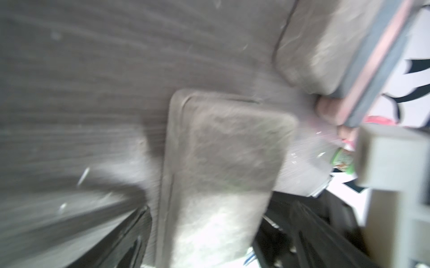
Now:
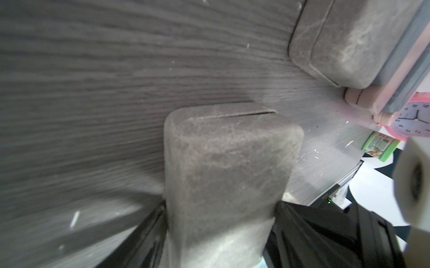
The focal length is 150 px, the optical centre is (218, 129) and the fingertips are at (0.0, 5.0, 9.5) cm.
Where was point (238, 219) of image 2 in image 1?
[232, 191]
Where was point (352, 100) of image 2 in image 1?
[321, 110]
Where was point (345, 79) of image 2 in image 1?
[314, 83]
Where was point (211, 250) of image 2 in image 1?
[205, 217]
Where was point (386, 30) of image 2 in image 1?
[341, 50]
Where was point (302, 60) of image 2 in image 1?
[284, 65]
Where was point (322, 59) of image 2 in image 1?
[298, 63]
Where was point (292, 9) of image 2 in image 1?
[276, 27]
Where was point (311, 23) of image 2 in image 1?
[290, 38]
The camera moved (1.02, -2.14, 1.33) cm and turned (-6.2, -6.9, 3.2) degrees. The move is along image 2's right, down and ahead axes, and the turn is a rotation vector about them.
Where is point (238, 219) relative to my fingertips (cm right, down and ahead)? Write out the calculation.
Match in image 1: (232, 191)
Lens distortion: small
With the camera's turn undone = (232, 191) rotated by (6.2, 6.9, -3.2) degrees = (253, 172)
Disparity in y = 172 − 219 = -47 px
Pixels from centre = 172 − 129 = 43 px
Depth = (focal length × move down − pixels from centre × move ahead) ÷ disparity = (150 × (-2.14) − 43 × 1.33) ÷ (-47) = (-321 − 57.19) ÷ (-47) = -378.19 ÷ (-47) = 8.0 cm
Right of the camera ≈ 1.1 cm
Down from the camera ≈ 4.5 cm
Offset = (right, down, depth) − fingertips = (1.1, 4.5, 8.0) − (0.0, 5.0, 9.5) = (1.1, -0.5, -1.5) cm
If I closed now, would that point be between the fingertips? maybe
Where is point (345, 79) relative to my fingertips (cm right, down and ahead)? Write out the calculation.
Match in image 1: (314, 83)
Lens distortion: small
With the camera's turn undone = (314, 83) rotated by (6.2, 6.9, -3.2) degrees = (343, 53)
Disparity in y = 53 − 79 = -26 px
Pixels from centre = 53 − 129 = -76 px
Depth = (focal length × move down − pixels from centre × move ahead) ÷ disparity = (150 × (-2.14) − (-76) × 1.33) ÷ (-26) = (-321 − (-101.08)) ÷ (-26) = -219.92 ÷ (-26) = 8.5 cm
Right of the camera ≈ 7.2 cm
Down from the camera ≈ -2.6 cm
Offset = (right, down, depth) − fingertips = (7.2, -2.6, 8.5) − (0.0, 5.0, 9.5) = (7.2, -7.6, -1.0) cm
If I closed now, would that point be between the fingertips? no
